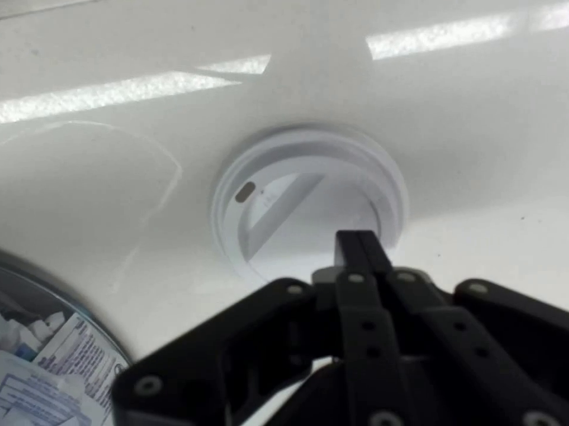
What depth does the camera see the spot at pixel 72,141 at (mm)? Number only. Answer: 187
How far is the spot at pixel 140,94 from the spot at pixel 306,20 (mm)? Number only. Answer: 73
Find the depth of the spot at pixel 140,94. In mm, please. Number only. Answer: 177
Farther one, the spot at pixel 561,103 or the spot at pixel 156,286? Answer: spot at pixel 156,286
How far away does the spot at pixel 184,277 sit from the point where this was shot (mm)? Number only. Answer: 220
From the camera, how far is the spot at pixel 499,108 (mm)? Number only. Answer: 179
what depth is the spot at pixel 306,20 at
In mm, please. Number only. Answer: 164
